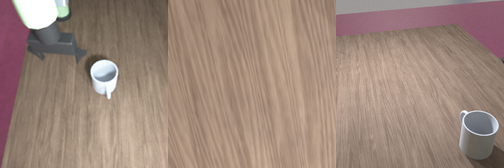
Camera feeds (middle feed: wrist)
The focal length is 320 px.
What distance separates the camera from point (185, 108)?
33.4 centimetres

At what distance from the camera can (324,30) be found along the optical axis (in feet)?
0.970

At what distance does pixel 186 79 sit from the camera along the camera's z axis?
323mm

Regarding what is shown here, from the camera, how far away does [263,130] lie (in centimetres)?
33.6

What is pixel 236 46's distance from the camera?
30.8 cm

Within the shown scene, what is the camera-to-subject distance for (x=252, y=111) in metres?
0.330

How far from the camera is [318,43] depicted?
0.985ft
